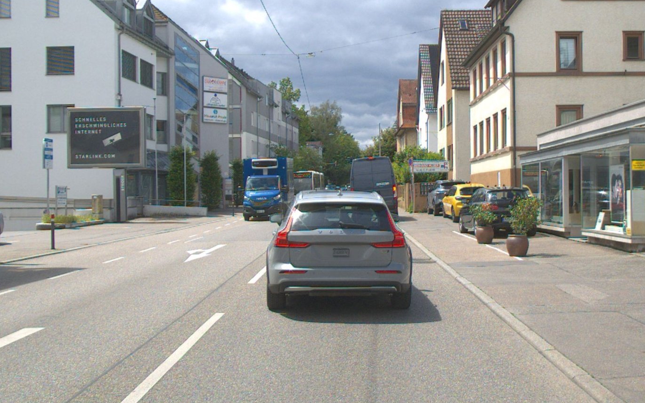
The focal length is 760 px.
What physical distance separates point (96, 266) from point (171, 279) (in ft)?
12.5

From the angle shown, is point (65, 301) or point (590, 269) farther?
point (590, 269)

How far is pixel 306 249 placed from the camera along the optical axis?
8.90 m

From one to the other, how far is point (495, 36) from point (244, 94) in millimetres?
49035

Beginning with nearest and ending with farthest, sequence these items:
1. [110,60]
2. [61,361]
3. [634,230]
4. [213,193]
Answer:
[61,361] → [634,230] → [110,60] → [213,193]

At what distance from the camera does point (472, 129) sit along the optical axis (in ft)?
132

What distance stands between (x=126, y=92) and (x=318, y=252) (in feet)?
130

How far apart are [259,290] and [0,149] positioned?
38371mm

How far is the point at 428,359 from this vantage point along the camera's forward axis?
22.7 feet

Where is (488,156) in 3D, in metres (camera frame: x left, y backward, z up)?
(-7.85, -35.66, 2.03)

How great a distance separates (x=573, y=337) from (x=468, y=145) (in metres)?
39.5

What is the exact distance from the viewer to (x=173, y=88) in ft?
177

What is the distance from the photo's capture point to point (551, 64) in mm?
30421

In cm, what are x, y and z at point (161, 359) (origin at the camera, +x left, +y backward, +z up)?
(144, -691, -135)

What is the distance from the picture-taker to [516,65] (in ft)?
100.0

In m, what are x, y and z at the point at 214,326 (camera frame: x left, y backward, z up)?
(1.20, -8.61, -1.34)

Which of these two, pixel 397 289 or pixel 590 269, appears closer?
pixel 397 289

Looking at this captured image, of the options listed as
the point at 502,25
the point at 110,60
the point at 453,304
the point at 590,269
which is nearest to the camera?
the point at 453,304

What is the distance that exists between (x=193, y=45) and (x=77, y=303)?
4626 cm

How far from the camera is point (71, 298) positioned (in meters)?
11.1

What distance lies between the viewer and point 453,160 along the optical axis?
158ft

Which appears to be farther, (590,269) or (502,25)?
(502,25)

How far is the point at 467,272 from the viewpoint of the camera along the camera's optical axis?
13.8 metres
